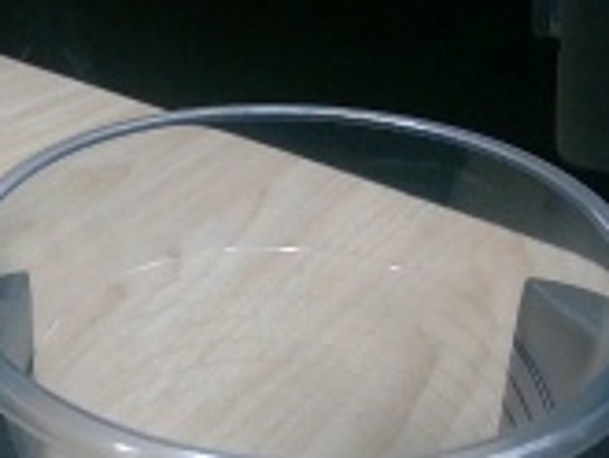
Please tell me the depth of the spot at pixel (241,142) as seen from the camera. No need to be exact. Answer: 0.10 m
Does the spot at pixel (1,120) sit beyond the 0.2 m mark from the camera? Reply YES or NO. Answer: YES
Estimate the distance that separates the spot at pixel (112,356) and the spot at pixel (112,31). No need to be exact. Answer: 1.23 m
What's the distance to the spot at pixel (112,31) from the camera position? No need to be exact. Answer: 1.26 m
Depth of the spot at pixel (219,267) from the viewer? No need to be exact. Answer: 0.10 m
